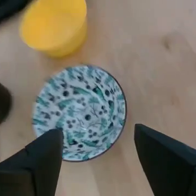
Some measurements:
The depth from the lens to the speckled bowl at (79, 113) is 25.9 centimeters.
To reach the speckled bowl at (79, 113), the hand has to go left.
